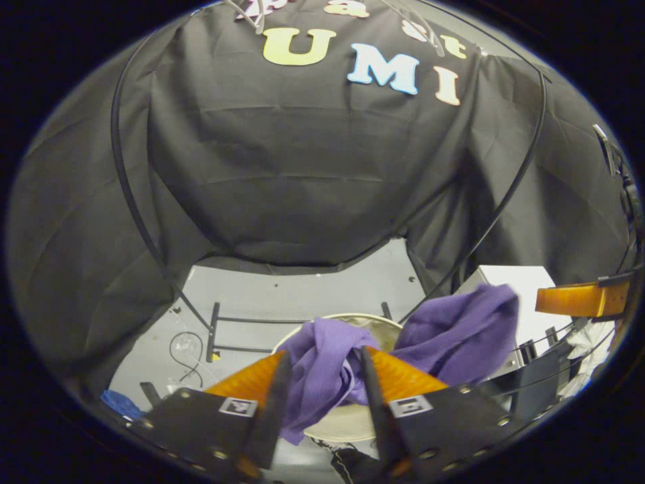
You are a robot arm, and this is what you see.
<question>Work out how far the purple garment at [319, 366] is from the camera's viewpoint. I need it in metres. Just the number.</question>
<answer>0.115</answer>
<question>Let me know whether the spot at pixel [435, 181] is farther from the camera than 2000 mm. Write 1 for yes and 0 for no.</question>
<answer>0</answer>
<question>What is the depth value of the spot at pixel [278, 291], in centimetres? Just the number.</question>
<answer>103.9</answer>
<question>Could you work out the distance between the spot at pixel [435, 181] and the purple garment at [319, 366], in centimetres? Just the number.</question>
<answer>134.7</answer>
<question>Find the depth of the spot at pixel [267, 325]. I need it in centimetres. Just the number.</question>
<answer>88.3</answer>
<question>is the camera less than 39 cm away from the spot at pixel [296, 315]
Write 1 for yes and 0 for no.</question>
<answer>0</answer>
